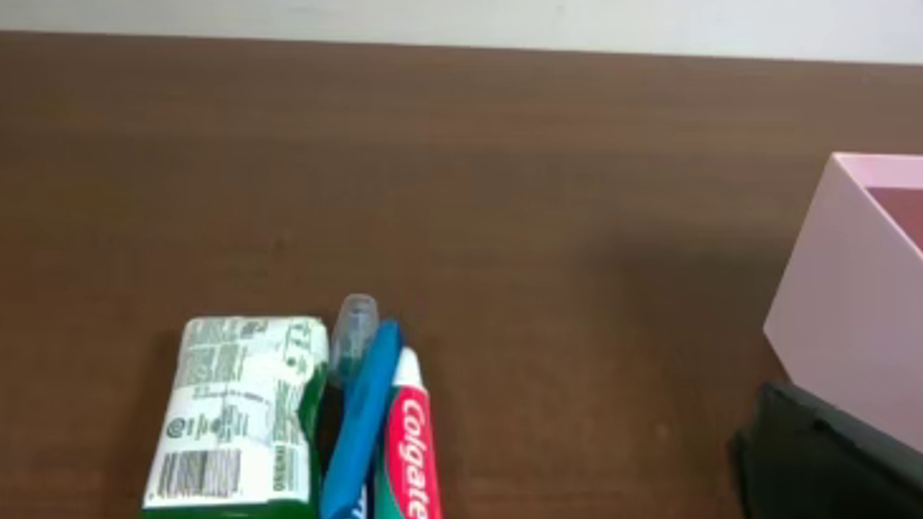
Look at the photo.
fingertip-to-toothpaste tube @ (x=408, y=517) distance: 182 millimetres
